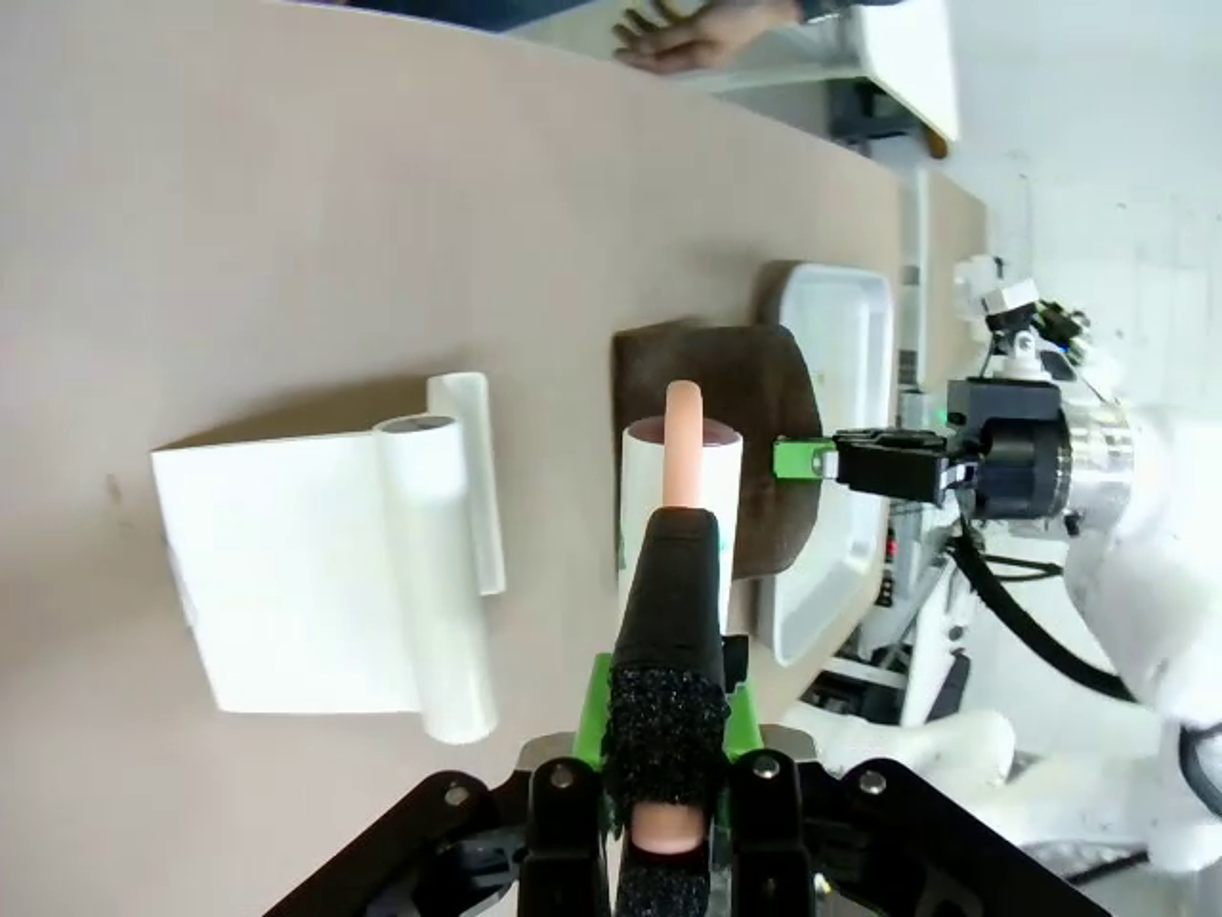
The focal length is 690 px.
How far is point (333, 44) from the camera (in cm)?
22.4
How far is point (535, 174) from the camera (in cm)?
32.2
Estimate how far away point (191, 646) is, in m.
0.219
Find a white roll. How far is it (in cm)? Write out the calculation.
Location: (422, 467)
Opposite edges: (398, 584), (476, 574)
Size in the image = √((476 - 398)² + (584 - 574)²) = 79 px
True size ≈ 2.4 cm
Depth = focal length × true size / size in the image = 690 × 2.4 / 79 = 21.0 cm
